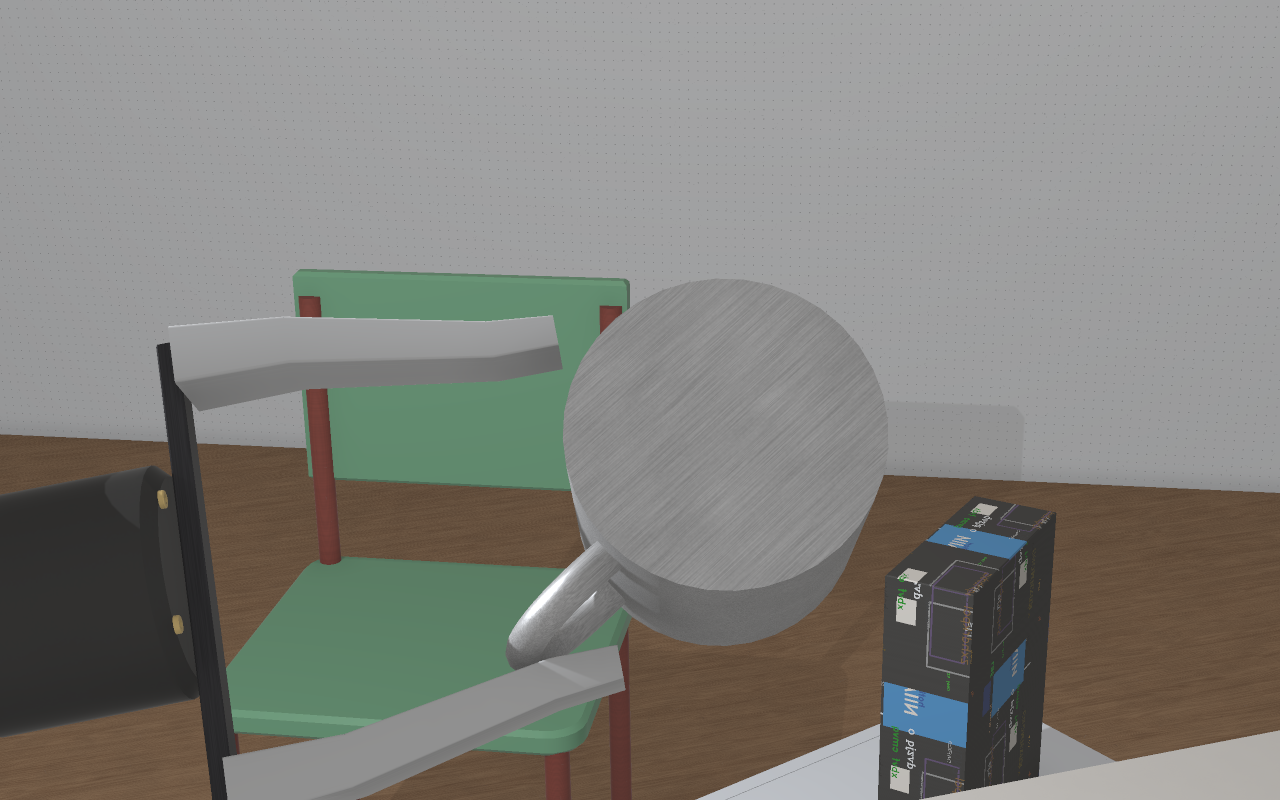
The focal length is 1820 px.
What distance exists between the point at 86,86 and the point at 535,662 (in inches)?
142.80

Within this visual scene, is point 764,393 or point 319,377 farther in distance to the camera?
point 319,377

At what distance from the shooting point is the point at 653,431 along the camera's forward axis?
18.29 inches

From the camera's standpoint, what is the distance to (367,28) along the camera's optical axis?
3.707 meters

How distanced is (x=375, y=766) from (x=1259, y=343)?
3.426 m

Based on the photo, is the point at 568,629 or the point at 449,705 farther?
the point at 568,629

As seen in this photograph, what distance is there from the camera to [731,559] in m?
0.454

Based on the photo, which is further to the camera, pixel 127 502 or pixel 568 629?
pixel 568 629

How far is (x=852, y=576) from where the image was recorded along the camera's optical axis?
133.07 inches

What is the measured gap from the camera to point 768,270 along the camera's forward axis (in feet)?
12.276

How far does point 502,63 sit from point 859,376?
3306 mm

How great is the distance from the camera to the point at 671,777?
8.948 feet

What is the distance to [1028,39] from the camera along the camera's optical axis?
350.4 centimetres

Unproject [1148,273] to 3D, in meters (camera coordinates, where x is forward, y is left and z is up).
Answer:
(3.618, -1.012, 0.252)

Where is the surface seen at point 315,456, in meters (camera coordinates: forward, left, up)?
(2.316, 0.413, -0.072)

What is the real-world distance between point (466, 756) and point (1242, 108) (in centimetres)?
192.9

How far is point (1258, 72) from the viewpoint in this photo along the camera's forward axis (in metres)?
3.456

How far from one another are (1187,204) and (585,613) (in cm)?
326.6

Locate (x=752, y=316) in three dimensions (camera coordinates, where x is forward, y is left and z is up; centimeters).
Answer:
(47.4, -2.9, 2.2)

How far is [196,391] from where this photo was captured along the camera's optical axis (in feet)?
1.666

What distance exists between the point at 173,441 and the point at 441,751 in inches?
4.53
